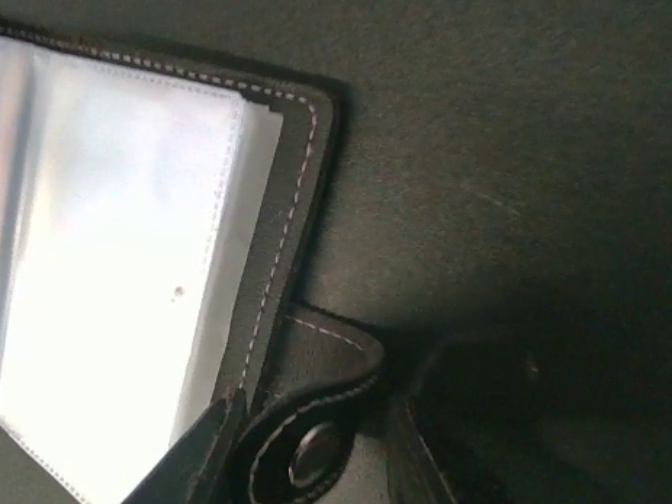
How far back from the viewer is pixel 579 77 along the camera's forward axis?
0.089 meters

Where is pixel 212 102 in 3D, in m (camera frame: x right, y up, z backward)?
(-0.023, 0.028, -0.104)

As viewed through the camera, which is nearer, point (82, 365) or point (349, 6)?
point (349, 6)

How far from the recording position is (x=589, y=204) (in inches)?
3.54

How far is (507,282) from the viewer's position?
9.6 centimetres

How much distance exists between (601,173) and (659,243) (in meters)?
0.013

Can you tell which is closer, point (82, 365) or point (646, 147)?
point (646, 147)

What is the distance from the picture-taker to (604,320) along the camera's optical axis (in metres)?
0.090

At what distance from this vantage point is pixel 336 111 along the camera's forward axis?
0.345 ft

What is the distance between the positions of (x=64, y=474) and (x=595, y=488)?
112 millimetres

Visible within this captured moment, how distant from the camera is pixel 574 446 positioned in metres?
0.094

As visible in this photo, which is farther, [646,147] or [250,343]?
[250,343]

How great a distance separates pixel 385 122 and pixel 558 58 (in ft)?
0.097

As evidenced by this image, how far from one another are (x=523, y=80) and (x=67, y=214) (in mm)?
97

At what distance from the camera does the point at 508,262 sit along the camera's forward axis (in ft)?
0.313

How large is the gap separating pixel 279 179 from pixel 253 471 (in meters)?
0.053

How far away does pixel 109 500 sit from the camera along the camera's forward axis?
12.6 cm

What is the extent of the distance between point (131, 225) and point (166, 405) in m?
0.038

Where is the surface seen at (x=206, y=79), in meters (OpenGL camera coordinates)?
(-0.027, 0.036, -0.115)

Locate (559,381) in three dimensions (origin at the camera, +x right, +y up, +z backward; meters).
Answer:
(0.036, -0.021, -0.094)

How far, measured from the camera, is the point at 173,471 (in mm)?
69
